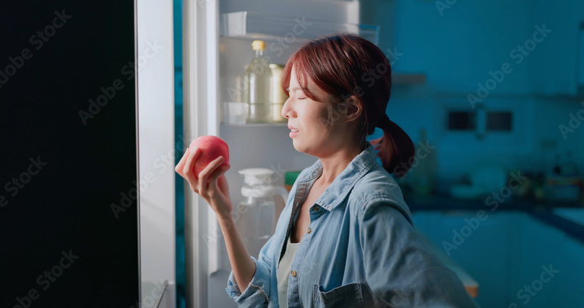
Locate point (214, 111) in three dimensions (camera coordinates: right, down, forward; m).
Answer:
(-0.18, -0.10, 1.15)

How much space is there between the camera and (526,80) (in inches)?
93.5

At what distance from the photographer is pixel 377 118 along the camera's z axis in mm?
732

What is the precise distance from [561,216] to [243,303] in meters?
1.58

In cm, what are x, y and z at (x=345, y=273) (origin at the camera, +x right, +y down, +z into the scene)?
(7, 16, 67)

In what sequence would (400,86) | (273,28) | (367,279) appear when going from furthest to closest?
1. (400,86)
2. (273,28)
3. (367,279)

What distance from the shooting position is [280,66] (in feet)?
3.92

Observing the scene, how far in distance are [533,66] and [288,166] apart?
1620mm

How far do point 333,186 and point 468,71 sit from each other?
1787 millimetres

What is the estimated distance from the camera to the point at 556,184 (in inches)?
81.6

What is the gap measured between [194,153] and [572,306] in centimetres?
170

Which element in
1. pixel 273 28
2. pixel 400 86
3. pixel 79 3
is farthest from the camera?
pixel 400 86

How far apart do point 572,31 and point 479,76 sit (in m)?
0.41

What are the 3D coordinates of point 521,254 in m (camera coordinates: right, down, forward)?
(0.97, 0.43, 2.12)

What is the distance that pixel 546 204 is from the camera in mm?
2073

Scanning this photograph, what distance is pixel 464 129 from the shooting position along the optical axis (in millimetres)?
2339

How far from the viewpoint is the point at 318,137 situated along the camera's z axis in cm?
72

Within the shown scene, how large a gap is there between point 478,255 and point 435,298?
1.71 m

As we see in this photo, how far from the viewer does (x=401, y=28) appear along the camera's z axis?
218cm

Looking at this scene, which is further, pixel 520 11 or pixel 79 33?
pixel 520 11

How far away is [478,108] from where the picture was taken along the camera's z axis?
234 centimetres
